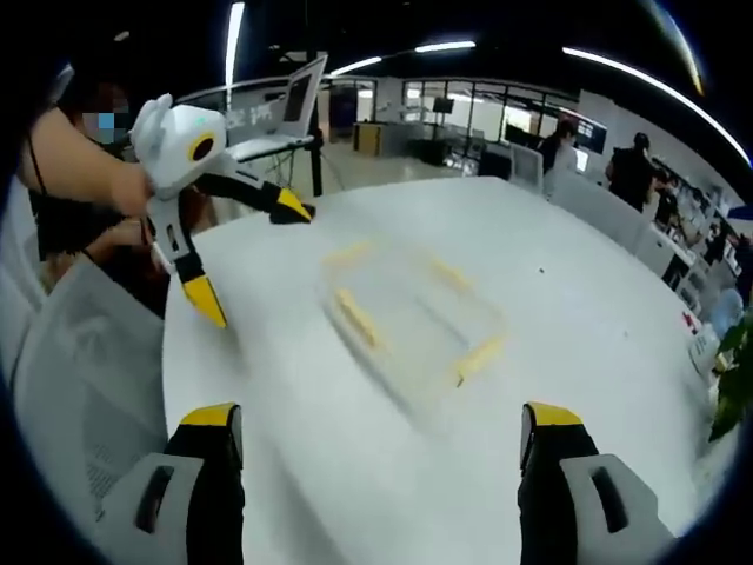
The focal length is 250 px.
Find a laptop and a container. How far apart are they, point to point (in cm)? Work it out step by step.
Laptop: pixel (288, 112), depth ≈ 62.7 cm
Container: pixel (412, 312), depth ≈ 30.2 cm
Offset across the image ≈ 69.8 cm
Depth offset = 62.7 - 30.2 = 32.5 cm
Straight-line distance = √(offset across the image² + depth offset²) = √(69.8² + 32.5²) = 77.0 cm
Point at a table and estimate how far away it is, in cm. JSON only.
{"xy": [353, 471], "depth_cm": 16.1}
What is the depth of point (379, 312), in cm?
29.9
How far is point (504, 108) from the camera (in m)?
3.67
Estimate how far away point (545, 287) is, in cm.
35.5
